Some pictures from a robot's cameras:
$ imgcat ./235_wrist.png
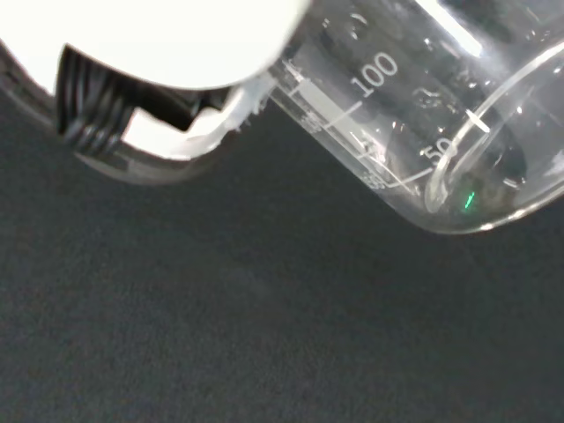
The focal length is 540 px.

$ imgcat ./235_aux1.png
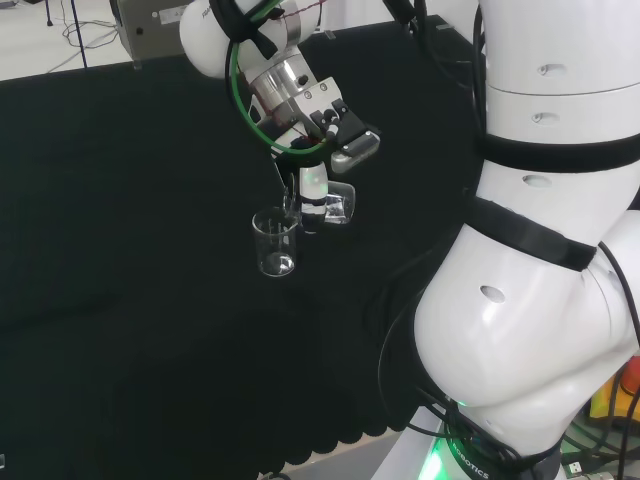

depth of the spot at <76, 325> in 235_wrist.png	235 millimetres
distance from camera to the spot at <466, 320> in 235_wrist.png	236 millimetres
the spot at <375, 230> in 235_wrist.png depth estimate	237 millimetres
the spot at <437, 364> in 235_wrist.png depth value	235 millimetres
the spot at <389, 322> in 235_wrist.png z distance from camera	236 millimetres
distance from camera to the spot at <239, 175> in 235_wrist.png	237 millimetres
